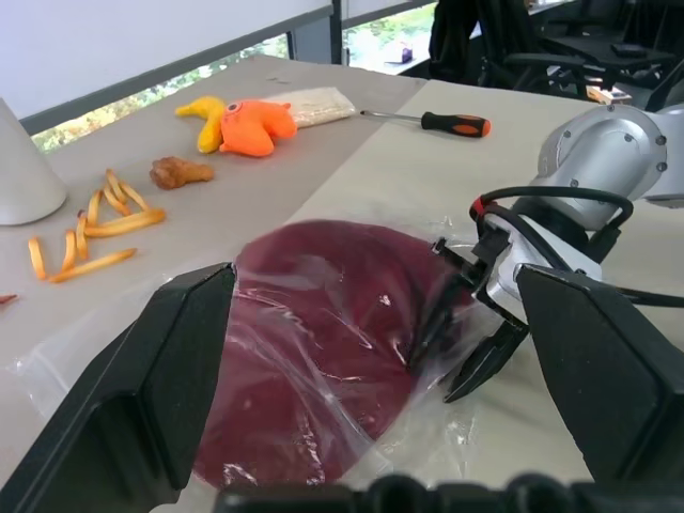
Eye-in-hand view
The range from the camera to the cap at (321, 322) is 0.242 m.
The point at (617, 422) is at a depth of 0.067 m.
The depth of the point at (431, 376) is 0.249 m.
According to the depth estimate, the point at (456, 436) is 0.239 m from the camera.
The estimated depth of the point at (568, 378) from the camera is 0.081 m.
